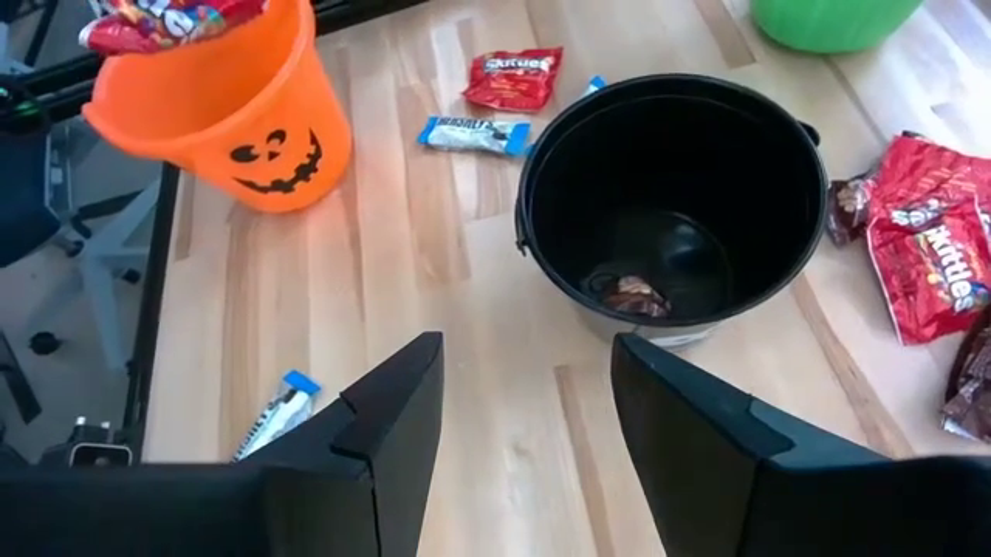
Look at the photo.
how wide is the red candy bag near (514,76), more than 10 cm? Reply YES or NO. NO.
Depth estimate for the red candy bag near (514,76), please. I need it in centimetres. 44.3 cm.
How far into the scene is the green cup, counting from the camera in centimetres? 36.3 cm.
